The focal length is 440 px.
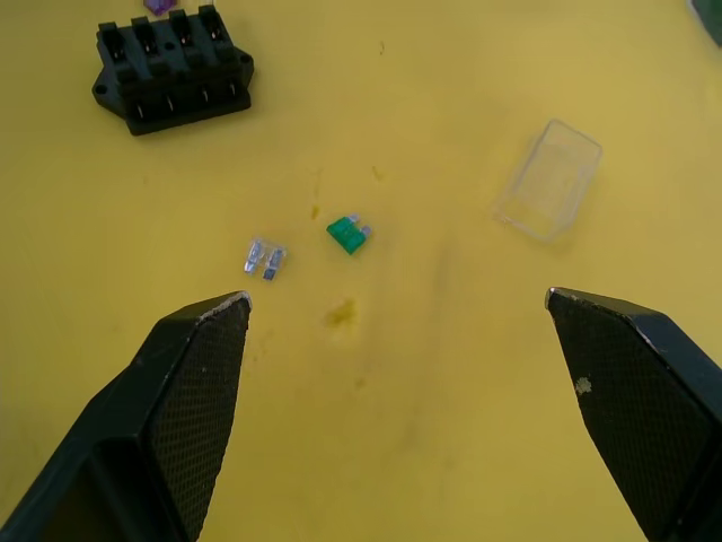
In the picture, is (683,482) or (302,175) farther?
(302,175)

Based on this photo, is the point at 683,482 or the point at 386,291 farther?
the point at 386,291

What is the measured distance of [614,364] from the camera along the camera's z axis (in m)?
0.078

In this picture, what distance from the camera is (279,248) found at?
21.4 cm

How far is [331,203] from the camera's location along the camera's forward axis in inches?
9.09

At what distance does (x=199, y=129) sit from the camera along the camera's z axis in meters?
0.233

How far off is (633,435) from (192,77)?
227 millimetres

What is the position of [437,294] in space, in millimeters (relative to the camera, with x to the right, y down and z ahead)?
(38, 13, 225)

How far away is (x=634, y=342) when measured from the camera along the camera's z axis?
71 mm

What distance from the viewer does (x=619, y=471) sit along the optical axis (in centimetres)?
7.6

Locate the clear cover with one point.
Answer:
(548, 180)

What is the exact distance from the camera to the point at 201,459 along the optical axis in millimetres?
71

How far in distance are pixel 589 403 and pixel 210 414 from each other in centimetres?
7.2

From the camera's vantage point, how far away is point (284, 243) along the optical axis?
0.717 ft

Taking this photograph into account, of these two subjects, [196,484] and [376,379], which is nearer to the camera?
[196,484]

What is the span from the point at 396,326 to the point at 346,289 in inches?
1.19

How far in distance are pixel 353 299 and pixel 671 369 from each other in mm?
160

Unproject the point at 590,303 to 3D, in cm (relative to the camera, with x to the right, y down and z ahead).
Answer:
(4.5, 0.7, 8.7)
